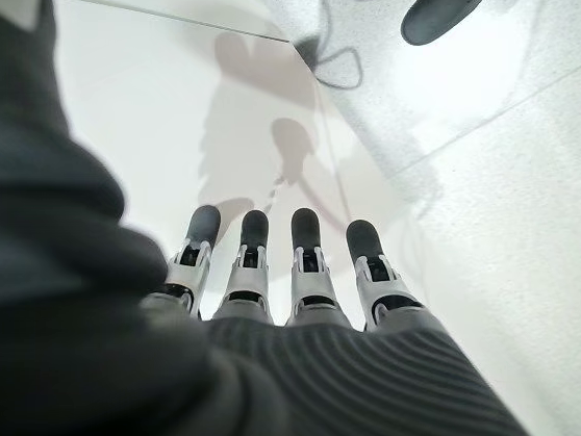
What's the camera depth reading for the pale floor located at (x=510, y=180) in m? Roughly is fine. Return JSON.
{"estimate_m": 0.57}
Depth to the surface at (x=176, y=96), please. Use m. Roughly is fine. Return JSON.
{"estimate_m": 0.17}
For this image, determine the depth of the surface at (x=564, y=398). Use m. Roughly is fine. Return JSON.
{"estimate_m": 0.69}
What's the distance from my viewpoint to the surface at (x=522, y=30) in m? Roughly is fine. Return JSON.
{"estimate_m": 0.49}
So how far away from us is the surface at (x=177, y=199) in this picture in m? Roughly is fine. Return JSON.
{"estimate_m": 0.14}
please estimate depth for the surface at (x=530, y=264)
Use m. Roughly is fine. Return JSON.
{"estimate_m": 0.61}
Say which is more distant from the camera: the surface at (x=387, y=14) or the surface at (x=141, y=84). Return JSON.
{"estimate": "surface at (x=387, y=14)"}
